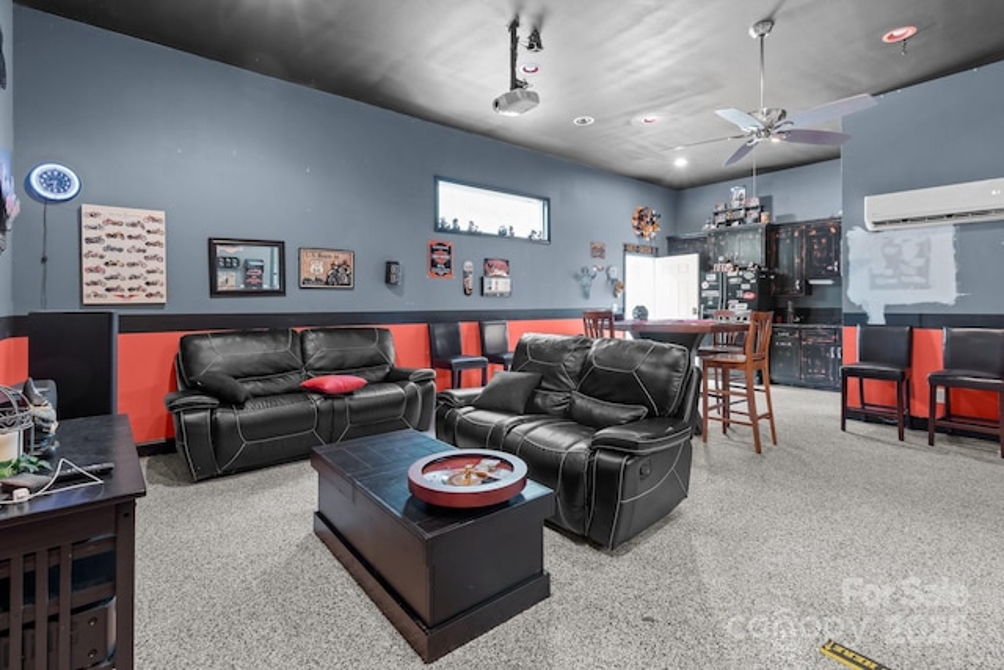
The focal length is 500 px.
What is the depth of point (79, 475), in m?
1.389
